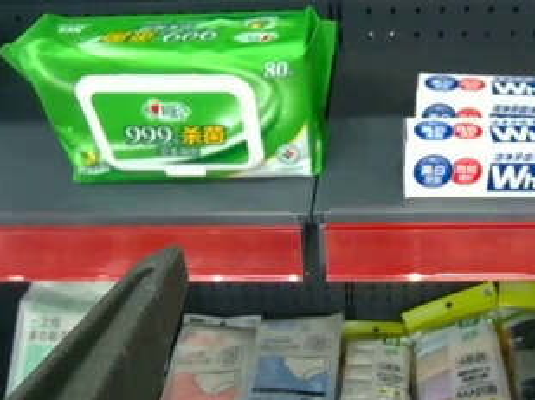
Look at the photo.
Operator: Can you tell how far the green wipes pack at (177, 94) is from the camera, in cm? Answer in JSON.
Robot: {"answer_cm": 35.8}
Operator: What width must the gripper clear to close on the green wipes pack at (177, 94), in cm? Answer in JSON.
Robot: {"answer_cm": 10.7}
Operator: How much length does the green wipes pack at (177, 94) have, in cm? Answer in JSON.
Robot: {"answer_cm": 18.6}
